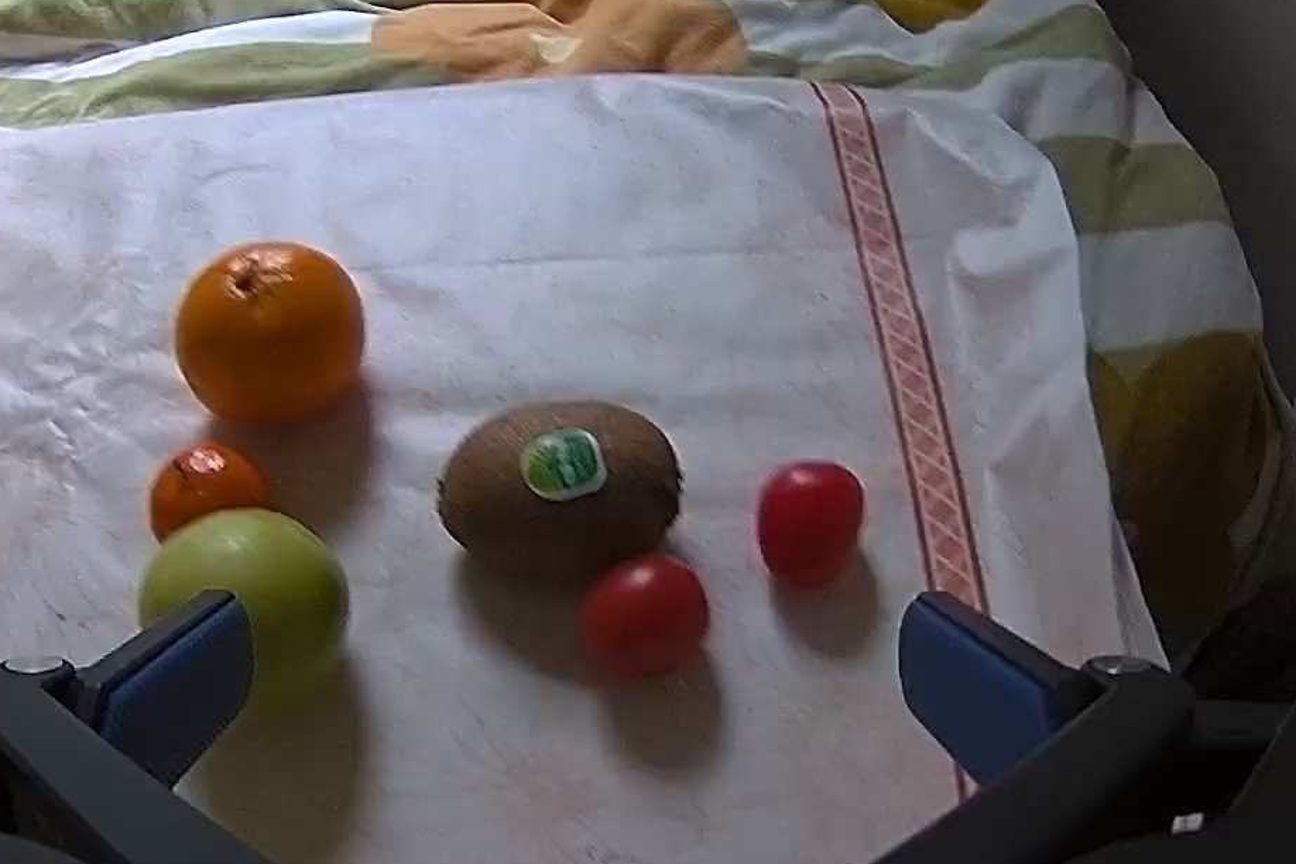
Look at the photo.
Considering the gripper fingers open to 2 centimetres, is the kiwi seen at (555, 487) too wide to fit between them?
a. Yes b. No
a.
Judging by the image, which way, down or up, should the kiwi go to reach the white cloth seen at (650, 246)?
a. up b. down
a.
